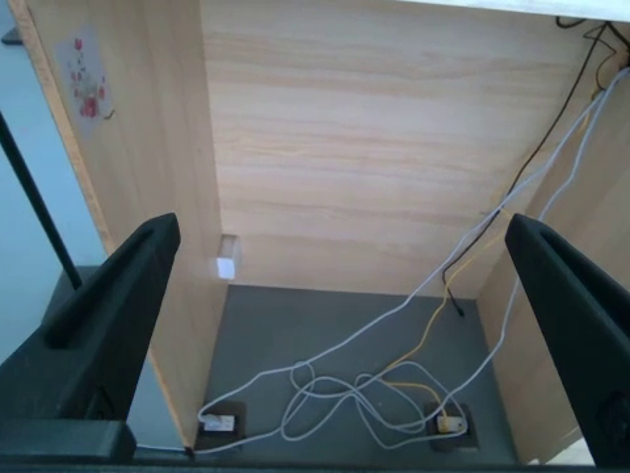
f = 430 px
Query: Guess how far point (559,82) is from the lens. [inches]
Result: 32.2 in
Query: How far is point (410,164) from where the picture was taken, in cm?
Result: 94.5 cm
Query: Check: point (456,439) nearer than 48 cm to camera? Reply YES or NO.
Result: NO
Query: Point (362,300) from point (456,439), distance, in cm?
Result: 40.7 cm
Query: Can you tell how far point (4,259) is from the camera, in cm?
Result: 119.2 cm
